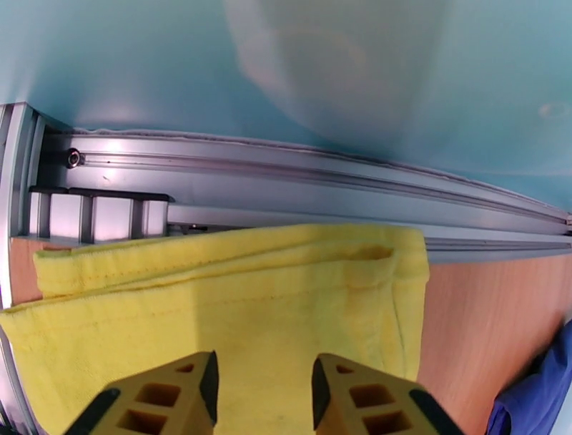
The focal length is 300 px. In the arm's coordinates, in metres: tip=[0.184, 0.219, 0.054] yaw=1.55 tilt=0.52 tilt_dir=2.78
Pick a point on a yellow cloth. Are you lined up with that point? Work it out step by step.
Yellow cloth: pixel (271, 297)
Going straight down, the gripper lands at: (255, 326)
Offset right in the image ≈ 0.008 m
Offset up in the image ≈ 0.013 m
Image right, in the arm's axes = (cos(yaw), sin(yaw)) = (cos(1.55), sin(1.55)) = (0.021, 1.000)
Image up, in the arm's axes = (-sin(yaw), cos(yaw)) = (-1.000, 0.021)
Move = offset right × image right + offset up × image up = 0.008 × (0.021, 1.000) + 0.013 × (-1.000, 0.021) = (-0.013, 0.008) m
Goal = tip + move = (0.184, 0.219) + (-0.013, 0.008) = (0.171, 0.227) m
Length of the move = √((-0.013)² + 0.008²) = 0.015 m
Lined up (within 0.02 m)? 0.015 < 0.02, so yes
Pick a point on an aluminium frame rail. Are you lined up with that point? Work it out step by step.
Aluminium frame rail: pixel (221, 183)
Going straight down, the gripper lands at: (255, 326)
Offset right in the image ≈ -0.012 m
Offset up in the image ≈ 0.072 m
Image right, in the arm's axes = (cos(yaw), sin(yaw)) = (cos(1.55), sin(1.55)) = (0.021, 1.000)
Image up, in the arm's axes = (-sin(yaw), cos(yaw)) = (-1.000, 0.021)
Move = offset right × image right + offset up × image up = -0.012 × (0.021, 1.000) + 0.072 × (-1.000, 0.021) = (-0.072, -0.010) m
Goal = tip + move = (0.184, 0.219) + (-0.072, -0.010) = (0.112, 0.209) m
Length of the move = √((-0.072)² + (-0.010)²) = 0.073 m
Lined up (within 0.02 m)? 0.073 ≥ 0.02, so no
